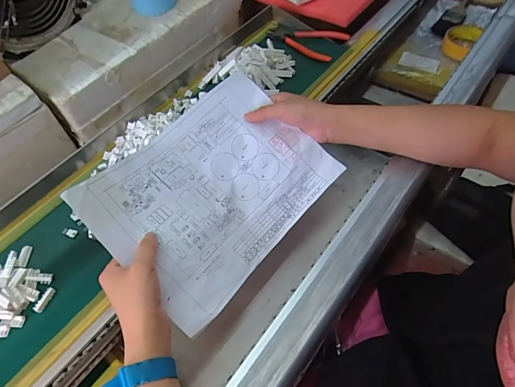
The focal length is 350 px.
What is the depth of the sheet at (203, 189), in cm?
43.8
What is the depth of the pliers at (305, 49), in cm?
63.5
